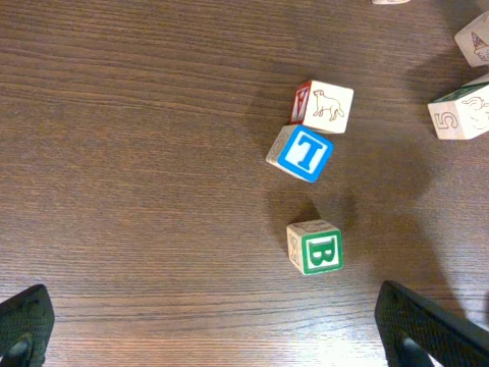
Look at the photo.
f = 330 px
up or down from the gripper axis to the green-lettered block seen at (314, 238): Down.
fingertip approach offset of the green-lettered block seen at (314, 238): 12.1 cm.
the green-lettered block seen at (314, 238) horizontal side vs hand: Right.
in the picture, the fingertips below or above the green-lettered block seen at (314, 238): Below.
